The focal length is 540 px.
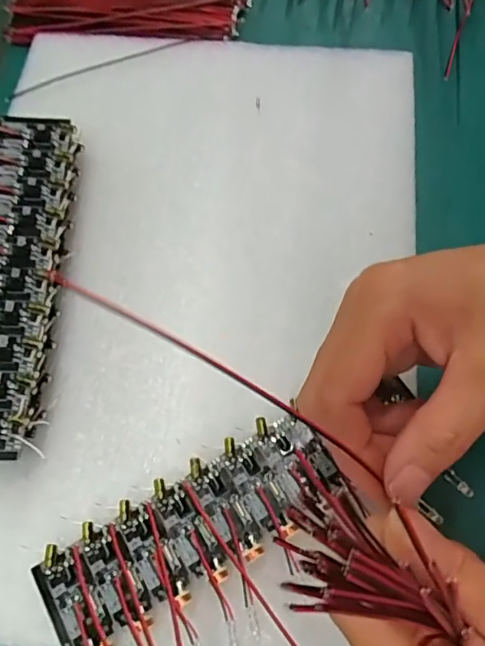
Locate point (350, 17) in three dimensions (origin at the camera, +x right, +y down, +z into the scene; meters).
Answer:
(0.069, -0.191, 0.356)

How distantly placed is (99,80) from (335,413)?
25.2cm

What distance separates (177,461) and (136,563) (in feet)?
0.136

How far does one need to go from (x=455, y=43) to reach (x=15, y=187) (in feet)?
0.865

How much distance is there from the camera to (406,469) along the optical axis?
6.09 inches

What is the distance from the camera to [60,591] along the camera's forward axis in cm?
19.8

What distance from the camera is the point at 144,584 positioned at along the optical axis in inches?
7.75

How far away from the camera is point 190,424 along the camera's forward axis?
0.742 feet

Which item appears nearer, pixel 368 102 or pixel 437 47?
pixel 368 102

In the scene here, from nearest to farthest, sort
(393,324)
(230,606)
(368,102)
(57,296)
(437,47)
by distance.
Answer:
(393,324)
(230,606)
(57,296)
(368,102)
(437,47)

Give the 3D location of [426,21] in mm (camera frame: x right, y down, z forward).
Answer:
(112, -182, 340)

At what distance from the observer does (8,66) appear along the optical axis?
0.351 m

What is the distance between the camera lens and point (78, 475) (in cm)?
22.2

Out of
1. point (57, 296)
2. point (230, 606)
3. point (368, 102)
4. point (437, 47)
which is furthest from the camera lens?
point (437, 47)

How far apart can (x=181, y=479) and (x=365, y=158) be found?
18.5 centimetres

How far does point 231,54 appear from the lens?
1.067 feet

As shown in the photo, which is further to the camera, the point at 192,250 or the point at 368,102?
the point at 368,102

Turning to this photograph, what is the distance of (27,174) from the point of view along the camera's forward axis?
260mm

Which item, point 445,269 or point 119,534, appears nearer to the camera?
point 445,269

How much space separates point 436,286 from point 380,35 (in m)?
0.259

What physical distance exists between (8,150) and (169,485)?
173 millimetres

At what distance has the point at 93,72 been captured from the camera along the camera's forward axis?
32.2 cm

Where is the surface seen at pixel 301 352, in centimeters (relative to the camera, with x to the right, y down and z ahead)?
(2.6, 1.3, 23.6)
